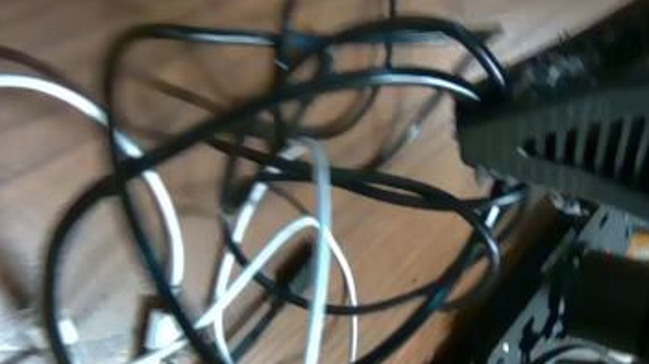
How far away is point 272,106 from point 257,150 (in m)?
0.019

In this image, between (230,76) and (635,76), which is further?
(230,76)

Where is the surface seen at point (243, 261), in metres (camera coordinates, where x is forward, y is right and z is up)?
(0.242, -0.031, -0.032)

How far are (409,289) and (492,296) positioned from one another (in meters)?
0.070

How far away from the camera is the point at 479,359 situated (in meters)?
0.330

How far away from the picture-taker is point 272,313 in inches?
10.06

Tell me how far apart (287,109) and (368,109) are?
47 mm

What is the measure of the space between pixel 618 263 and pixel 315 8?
0.789 ft

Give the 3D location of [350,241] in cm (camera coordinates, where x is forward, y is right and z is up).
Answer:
(28.1, 1.3, -2.8)

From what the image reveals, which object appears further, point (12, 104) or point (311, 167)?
point (311, 167)

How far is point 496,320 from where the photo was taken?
13.53 inches

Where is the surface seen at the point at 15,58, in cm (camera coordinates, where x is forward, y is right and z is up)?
(18.1, -8.5, 3.4)

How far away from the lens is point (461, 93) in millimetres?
142

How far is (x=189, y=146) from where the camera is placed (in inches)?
8.55

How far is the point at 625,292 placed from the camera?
1.096 ft

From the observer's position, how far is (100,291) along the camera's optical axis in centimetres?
20.5

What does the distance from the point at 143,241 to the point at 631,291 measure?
0.274m

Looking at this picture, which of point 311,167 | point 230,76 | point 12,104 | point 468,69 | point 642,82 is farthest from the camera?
point 468,69

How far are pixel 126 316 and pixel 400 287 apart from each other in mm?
146

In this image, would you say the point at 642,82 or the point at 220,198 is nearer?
the point at 642,82

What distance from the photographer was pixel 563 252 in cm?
37.3

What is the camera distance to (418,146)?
0.306 metres

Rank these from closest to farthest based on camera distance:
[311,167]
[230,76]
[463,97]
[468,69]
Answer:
1. [463,97]
2. [230,76]
3. [311,167]
4. [468,69]
